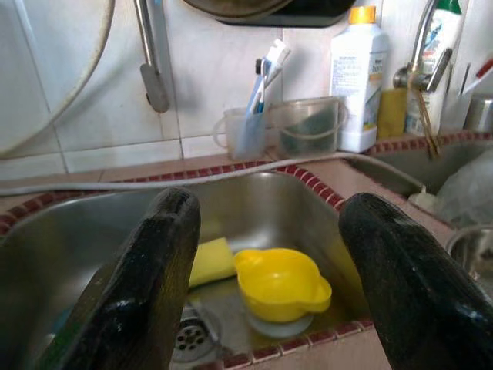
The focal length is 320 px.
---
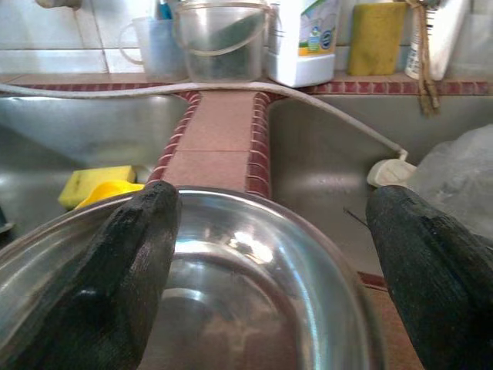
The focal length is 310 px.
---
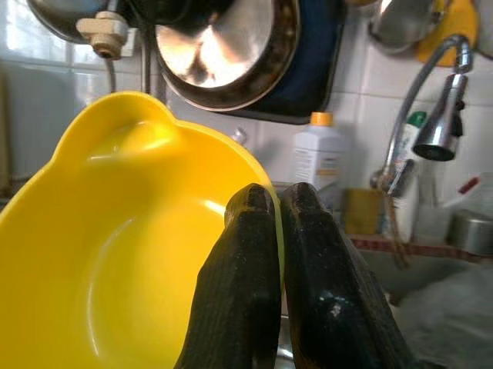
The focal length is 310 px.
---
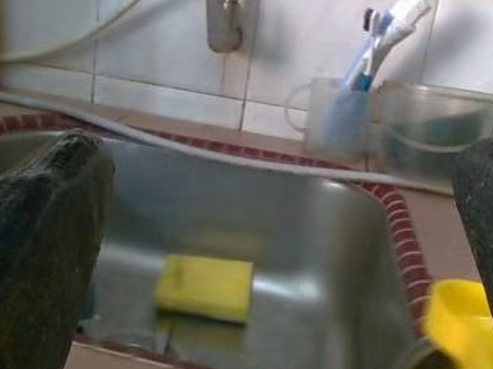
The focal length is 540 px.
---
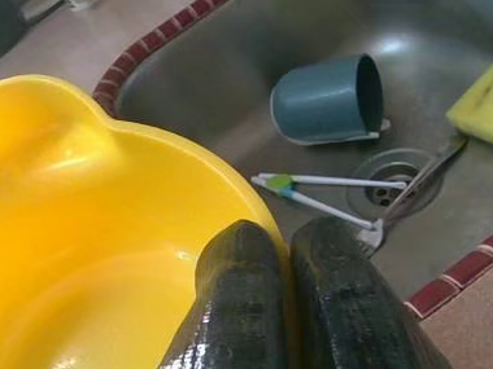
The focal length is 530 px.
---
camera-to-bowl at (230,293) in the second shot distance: 15 cm.
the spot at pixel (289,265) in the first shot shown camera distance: 44 cm.
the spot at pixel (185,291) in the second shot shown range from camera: 15 cm.
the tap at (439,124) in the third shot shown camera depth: 39 cm.
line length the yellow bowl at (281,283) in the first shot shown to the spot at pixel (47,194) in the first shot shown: 35 cm.
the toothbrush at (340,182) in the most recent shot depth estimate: 48 cm.
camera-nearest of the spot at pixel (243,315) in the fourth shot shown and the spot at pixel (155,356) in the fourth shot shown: The spot at pixel (155,356) in the fourth shot shown.
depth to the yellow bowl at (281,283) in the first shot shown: 43 cm.
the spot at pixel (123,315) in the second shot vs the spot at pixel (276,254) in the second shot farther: The spot at pixel (276,254) in the second shot.
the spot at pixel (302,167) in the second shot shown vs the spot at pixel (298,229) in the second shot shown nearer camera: The spot at pixel (298,229) in the second shot shown.
